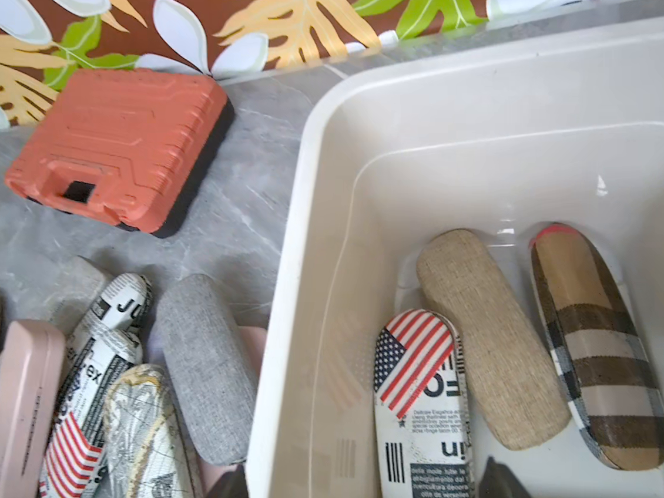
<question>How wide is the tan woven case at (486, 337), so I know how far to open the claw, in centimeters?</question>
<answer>5.2 centimeters wide.</answer>
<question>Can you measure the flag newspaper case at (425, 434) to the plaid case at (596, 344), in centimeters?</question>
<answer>Best guess: 12.1 centimeters.</answer>
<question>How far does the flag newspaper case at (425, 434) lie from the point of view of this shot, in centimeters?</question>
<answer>The camera is 26.5 centimeters from the flag newspaper case at (425, 434).</answer>
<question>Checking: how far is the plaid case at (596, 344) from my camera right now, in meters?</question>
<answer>Maybe 0.249 meters.</answer>
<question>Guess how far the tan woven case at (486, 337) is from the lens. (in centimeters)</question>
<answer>That's 28.6 centimeters.</answer>
